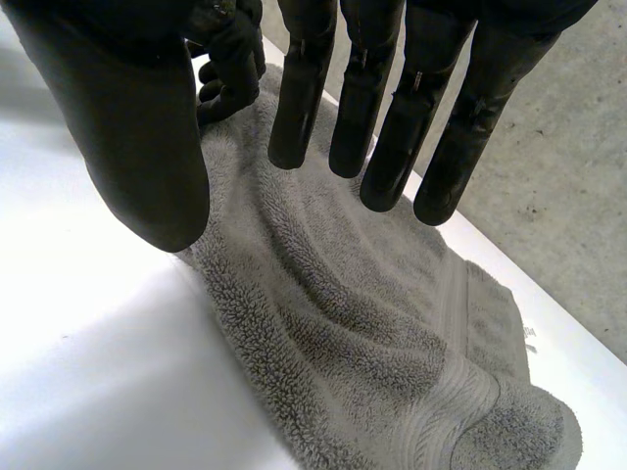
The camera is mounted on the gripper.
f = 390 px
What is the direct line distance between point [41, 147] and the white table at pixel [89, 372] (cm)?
14.7 cm

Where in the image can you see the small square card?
This image doesn't seem to have a small square card in it.

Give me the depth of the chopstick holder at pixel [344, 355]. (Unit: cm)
This photo doesn't show any chopstick holder.

